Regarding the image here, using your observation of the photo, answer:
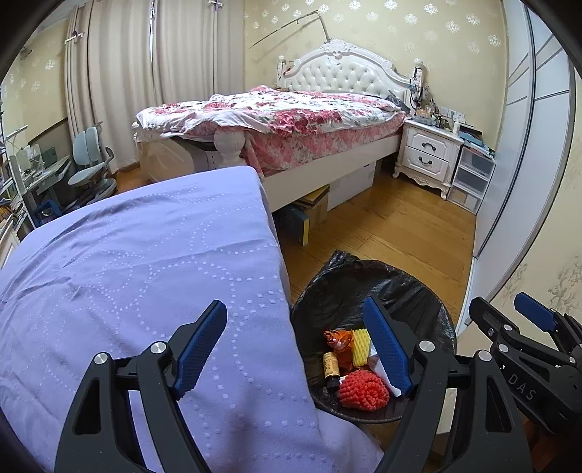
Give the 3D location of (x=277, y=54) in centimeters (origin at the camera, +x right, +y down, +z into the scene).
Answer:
(-20.2, -263.7, 224.7)

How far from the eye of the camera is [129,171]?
2085 millimetres

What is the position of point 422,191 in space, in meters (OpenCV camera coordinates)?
(1.106, -0.455, 1.635)

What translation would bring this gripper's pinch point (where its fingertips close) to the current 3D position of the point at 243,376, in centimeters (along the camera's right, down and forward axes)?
(-3.3, 5.5, 0.0)

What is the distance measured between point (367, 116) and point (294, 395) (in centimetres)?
132.5

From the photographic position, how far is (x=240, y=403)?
0.379 feet

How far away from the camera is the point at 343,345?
317 mm

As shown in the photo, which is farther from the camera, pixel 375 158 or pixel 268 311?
pixel 375 158

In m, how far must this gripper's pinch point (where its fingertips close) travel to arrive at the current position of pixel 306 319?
0.22

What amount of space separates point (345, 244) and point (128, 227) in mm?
1003

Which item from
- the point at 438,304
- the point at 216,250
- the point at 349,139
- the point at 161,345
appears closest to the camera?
the point at 161,345

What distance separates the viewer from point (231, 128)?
53.2 cm

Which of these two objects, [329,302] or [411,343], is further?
[329,302]

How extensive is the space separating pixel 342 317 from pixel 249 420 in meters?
0.29

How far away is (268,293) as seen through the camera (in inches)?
7.26

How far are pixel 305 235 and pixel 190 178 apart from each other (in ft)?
2.45

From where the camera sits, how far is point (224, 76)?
2.33 metres

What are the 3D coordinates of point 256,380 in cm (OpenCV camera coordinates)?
(-2.4, 9.1, 12.9)

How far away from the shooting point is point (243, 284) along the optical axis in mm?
193

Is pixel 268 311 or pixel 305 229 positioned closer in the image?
pixel 268 311

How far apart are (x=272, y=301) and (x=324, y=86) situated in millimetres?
2676

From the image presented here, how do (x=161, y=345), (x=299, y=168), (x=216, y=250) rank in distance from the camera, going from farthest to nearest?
(x=299, y=168) > (x=216, y=250) > (x=161, y=345)

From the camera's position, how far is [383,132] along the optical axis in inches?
51.10

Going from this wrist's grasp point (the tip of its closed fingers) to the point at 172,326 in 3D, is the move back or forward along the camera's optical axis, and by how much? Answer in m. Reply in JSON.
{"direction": "forward", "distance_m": 0.028}

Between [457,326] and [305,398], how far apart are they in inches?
37.69

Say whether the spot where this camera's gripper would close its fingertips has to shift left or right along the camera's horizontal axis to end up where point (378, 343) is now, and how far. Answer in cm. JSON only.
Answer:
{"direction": "right", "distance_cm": 3.9}

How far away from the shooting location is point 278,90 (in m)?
2.31
